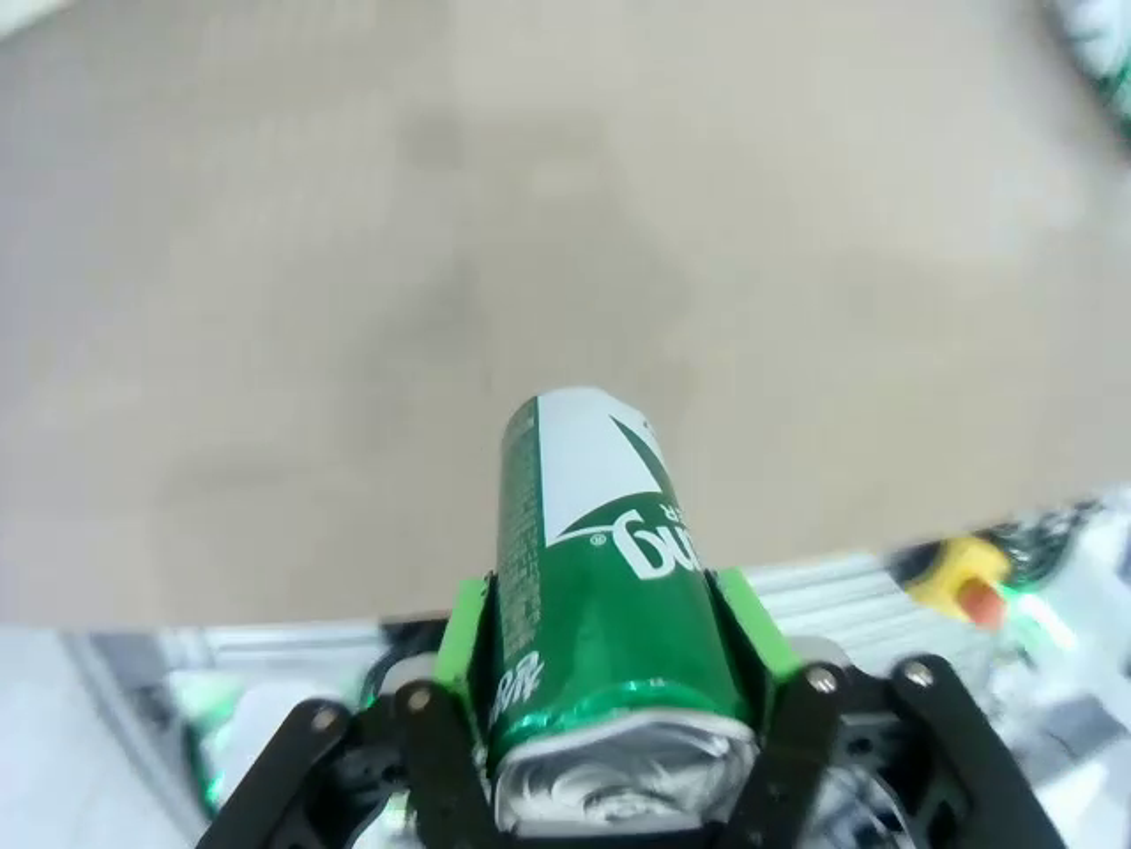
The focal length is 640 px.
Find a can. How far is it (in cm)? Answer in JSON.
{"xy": [619, 724], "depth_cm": 9.6}
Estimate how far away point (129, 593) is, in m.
0.301
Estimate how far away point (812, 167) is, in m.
0.259
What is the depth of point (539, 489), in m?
0.156
